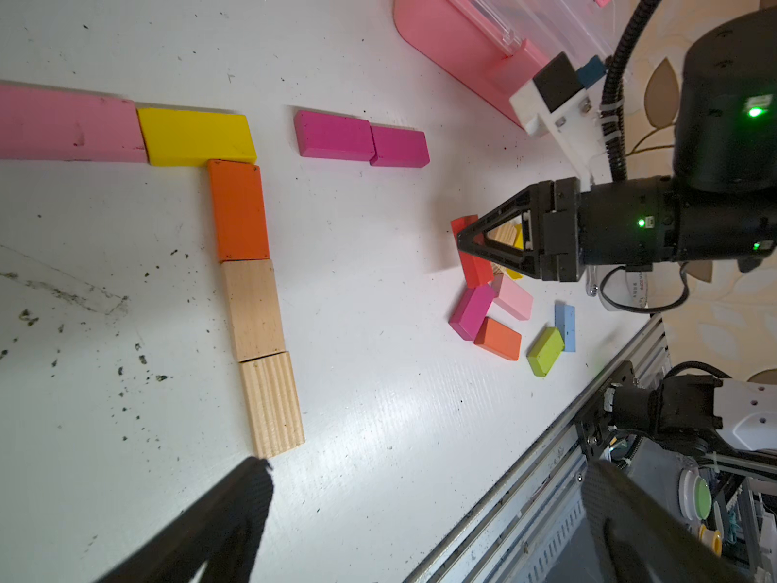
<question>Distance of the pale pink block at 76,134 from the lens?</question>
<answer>6.6 in</answer>
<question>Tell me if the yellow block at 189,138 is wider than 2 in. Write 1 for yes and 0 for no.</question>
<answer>0</answer>
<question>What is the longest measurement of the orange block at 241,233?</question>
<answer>2.4 in</answer>
